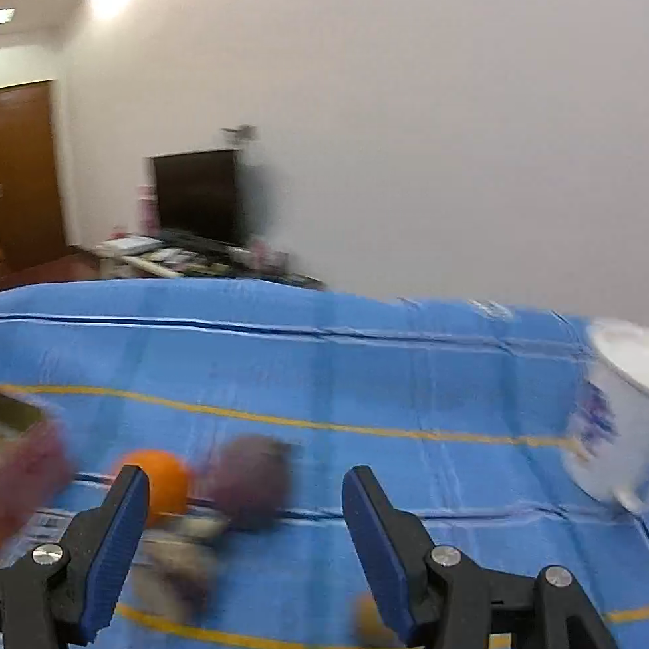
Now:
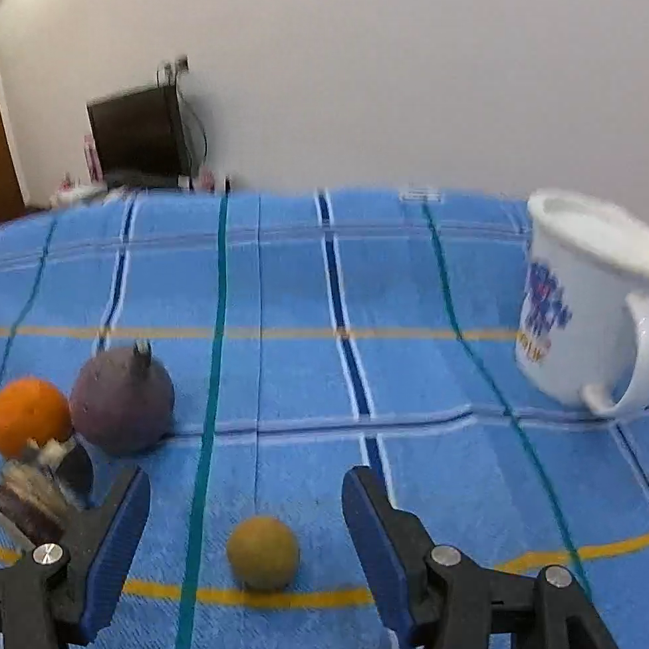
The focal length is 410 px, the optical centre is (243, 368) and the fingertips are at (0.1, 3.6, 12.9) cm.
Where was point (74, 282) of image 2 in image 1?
[176, 355]
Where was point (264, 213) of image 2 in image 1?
[359, 315]
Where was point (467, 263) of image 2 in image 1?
[531, 378]
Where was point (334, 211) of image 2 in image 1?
[421, 321]
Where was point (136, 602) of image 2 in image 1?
out of view
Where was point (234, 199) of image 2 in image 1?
[331, 297]
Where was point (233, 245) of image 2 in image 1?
[332, 342]
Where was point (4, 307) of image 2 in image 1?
[98, 365]
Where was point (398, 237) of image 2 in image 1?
[475, 350]
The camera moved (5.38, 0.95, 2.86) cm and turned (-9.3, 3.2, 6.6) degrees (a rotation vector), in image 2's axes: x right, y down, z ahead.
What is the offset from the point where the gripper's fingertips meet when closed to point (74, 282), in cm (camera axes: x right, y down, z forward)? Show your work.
Match in image 1: (176, 355)
Lens distortion: too large to triangulate
Estimated depth: about 29.3 cm
Right of the camera: about -13.0 cm
Down from the camera: about -6.6 cm
Offset = (right, down, depth) - fingertips = (-13.0, -6.6, 29.3) - (0.1, 3.6, 12.9) = (-13.1, -10.2, 16.4) cm
Between the fingers? no
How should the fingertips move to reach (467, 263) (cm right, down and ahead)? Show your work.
Match in image 1: (531, 378)
Lens distortion: too large to triangulate
Estimated depth: about 24.6 cm
Right of the camera: about 15.5 cm
Down from the camera: about -7.2 cm
Offset = (right, down, depth) - fingertips = (15.5, -7.2, 24.6) - (0.1, 3.6, 12.9) = (15.4, -10.8, 11.7) cm
Between the fingers? no
